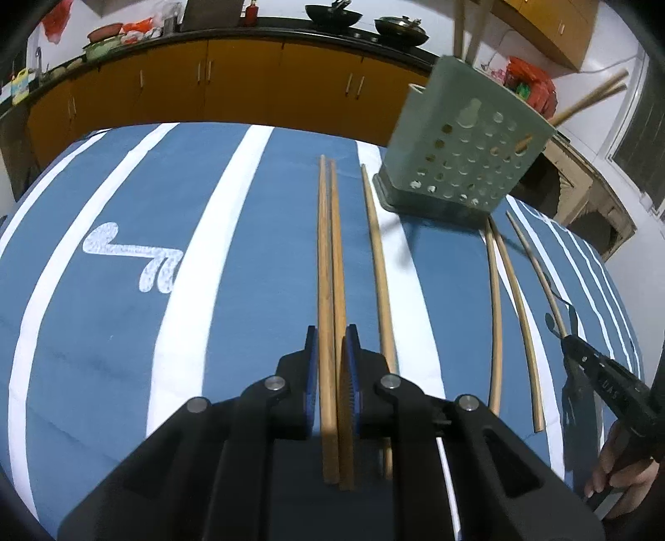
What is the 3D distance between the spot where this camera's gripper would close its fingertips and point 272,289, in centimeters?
4.6

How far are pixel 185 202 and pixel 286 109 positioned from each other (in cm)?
124.2

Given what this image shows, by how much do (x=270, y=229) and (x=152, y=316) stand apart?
99 millimetres

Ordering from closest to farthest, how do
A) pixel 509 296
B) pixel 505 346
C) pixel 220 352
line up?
1. pixel 220 352
2. pixel 505 346
3. pixel 509 296

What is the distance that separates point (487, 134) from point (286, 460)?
253 mm

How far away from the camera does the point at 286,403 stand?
6.8 cm

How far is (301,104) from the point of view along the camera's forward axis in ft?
3.64

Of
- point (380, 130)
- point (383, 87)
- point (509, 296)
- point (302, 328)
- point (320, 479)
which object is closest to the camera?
point (320, 479)

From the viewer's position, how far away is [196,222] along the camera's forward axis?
0.16 metres

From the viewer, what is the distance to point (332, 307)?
0.15 m

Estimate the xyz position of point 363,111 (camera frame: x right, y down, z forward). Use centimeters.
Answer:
(16.8, -83.9, 114.5)

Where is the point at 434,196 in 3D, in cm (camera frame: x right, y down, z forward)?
(9.4, -6.9, 21.3)

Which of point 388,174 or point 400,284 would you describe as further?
point 388,174

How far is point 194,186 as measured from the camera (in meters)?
0.19

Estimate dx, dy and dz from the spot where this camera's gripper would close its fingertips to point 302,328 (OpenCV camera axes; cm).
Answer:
(-1.6, -0.4, 0.7)

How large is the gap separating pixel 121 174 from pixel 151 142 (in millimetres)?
70

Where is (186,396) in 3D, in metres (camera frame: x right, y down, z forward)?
(-0.071, 0.061, 0.098)

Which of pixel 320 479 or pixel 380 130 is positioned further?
pixel 380 130

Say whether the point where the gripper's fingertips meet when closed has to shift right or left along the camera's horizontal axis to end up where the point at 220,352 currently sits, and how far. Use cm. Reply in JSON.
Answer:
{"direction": "left", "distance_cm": 5.7}

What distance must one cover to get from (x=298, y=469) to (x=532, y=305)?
9.91 inches

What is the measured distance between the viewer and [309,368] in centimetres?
8.5

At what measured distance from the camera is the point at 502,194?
21.2 centimetres

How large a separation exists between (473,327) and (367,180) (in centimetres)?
16.6

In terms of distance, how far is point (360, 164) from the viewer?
10.36 inches

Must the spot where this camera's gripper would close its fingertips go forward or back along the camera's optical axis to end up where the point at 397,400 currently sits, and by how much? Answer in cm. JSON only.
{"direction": "back", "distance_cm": 6.4}

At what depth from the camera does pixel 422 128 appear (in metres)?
0.16

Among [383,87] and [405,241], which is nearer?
[405,241]
